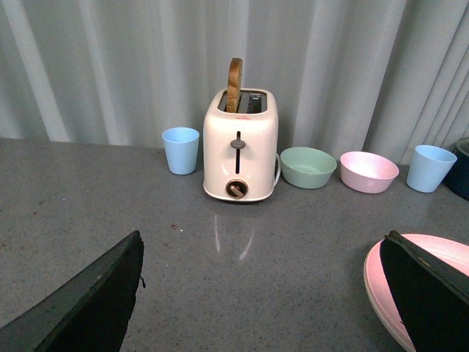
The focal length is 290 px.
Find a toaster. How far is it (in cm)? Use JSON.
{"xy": [239, 139], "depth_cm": 46.3}
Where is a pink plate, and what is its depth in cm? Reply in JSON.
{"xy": [451, 252], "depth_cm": 42.8}
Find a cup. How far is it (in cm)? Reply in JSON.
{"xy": [432, 161], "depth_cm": 57.6}
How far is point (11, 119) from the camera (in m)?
0.752
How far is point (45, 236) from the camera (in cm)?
46.4
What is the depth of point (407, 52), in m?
0.592
